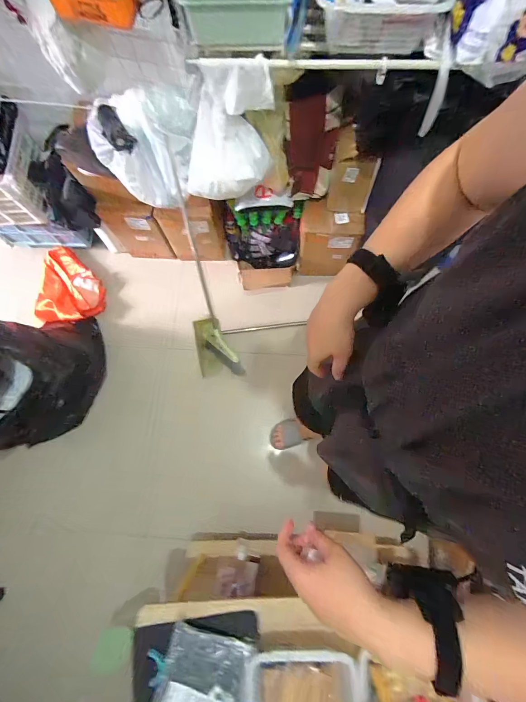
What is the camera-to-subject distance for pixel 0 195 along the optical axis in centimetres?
125.3

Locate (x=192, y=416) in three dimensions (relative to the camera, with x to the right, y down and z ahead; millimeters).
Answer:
(-320, 296, 1378)

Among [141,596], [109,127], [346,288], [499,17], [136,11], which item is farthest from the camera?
[141,596]

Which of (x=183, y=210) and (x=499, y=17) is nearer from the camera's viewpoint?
(x=499, y=17)

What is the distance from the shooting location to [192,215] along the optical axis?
4.239 feet

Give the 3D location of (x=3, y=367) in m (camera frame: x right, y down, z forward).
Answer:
(-0.967, 0.063, 1.135)

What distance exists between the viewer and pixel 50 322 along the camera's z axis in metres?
1.51

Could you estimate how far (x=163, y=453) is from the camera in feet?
4.47

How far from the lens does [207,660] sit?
2.320 feet

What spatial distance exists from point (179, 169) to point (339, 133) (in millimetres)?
544

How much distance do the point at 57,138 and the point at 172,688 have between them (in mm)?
1550

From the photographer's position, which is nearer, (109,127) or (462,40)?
(462,40)

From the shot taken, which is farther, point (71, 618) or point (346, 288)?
point (71, 618)

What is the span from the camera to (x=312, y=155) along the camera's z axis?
1097 millimetres

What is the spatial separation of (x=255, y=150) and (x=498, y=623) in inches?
44.51

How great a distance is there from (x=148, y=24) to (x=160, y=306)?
1.18 metres

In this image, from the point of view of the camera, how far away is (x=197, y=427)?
1379 millimetres

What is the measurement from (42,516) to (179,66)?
6.244 feet

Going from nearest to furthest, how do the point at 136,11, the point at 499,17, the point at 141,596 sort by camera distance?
the point at 499,17 < the point at 136,11 < the point at 141,596

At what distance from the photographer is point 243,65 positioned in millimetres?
734

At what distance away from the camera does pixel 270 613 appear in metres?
0.77

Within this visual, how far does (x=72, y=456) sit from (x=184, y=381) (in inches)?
25.02

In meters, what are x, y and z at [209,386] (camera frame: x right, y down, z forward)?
(-0.242, 0.159, 1.386)
